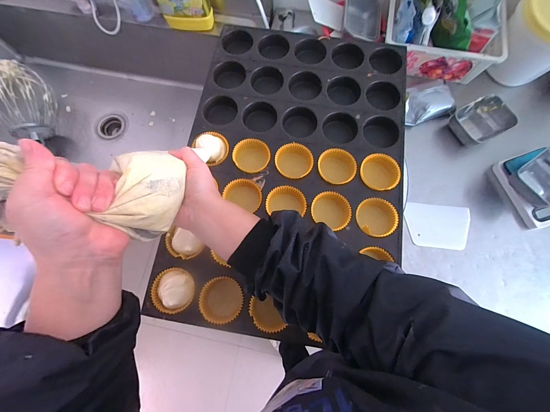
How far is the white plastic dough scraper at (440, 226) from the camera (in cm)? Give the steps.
Opposite edges: (403, 216), (470, 223)
True size ≈ 16.0 cm
Size in the image = √((470 - 403)² + (223 - 216)²) = 67 px
Focal length ≈ 240 px
Distance = focal length × true size / size in the image = 240 × 16.0 / 67 = 57.3 cm
